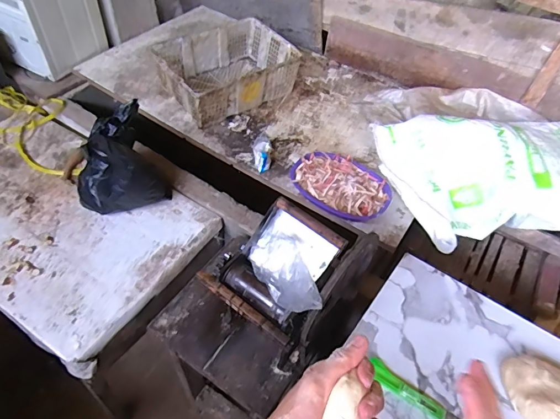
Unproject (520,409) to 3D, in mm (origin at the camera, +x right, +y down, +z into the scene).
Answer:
(399, 333, 671)

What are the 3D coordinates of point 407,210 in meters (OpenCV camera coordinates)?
(0.390, 0.004, 1.241)

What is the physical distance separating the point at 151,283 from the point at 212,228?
0.770ft

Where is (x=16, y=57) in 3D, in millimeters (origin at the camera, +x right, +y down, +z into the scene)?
(-1006, -582, 1544)

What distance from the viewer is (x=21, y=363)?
1.470 metres

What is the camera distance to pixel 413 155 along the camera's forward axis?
4.032ft

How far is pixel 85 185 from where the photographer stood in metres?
1.144

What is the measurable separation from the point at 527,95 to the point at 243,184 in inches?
44.10

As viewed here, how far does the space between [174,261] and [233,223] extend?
20.9 cm

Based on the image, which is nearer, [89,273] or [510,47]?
[89,273]

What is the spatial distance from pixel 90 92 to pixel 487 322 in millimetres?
1547

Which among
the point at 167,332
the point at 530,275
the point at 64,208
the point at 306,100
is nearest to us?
the point at 167,332

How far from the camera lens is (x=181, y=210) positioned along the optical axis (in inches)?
48.09

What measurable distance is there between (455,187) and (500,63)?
0.646 m

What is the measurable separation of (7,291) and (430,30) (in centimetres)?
163.3

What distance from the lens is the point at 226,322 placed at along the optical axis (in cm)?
97.9

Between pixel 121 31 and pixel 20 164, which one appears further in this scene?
pixel 121 31

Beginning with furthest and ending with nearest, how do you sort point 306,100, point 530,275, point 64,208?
1. point 306,100
2. point 530,275
3. point 64,208

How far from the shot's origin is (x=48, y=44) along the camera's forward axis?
1466 mm

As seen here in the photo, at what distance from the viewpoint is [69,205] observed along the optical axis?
1207 millimetres

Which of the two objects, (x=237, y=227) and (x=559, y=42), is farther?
(x=559, y=42)

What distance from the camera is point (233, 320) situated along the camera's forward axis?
982 mm

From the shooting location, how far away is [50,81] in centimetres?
154.4
